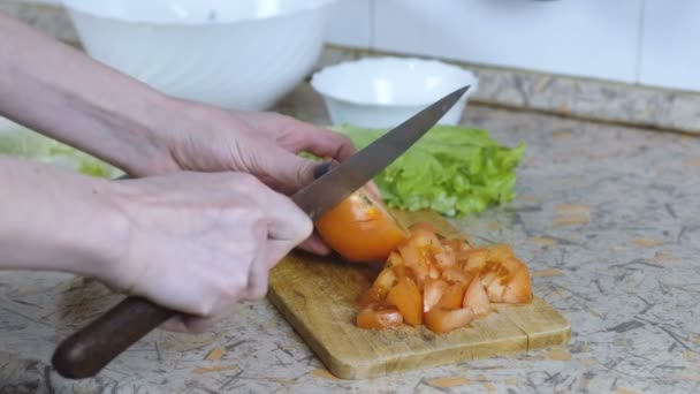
Q1. Roughly how long would you say the white bowl near (389, 90) is?
A) 4.4 cm
B) 14.0 cm
C) 6.5 cm
D) 9.5 cm
A1. B) 14.0 cm

Q2. width of the red tomato near (360, 228)?
A) 6.2 cm
B) 11.6 cm
C) 3.3 cm
D) 21.7 cm
A2. A) 6.2 cm

Q3. distance from the white bowl near (389, 90) to the red tomato near (360, 228)?
A) 54.8 cm
B) 87.3 cm
C) 34.5 cm
D) 139.0 cm
A3. C) 34.5 cm

Q4. Estimate depth: the lettuce near (447, 171).
A) 125.3 cm
B) 86.4 cm
A4. A) 125.3 cm

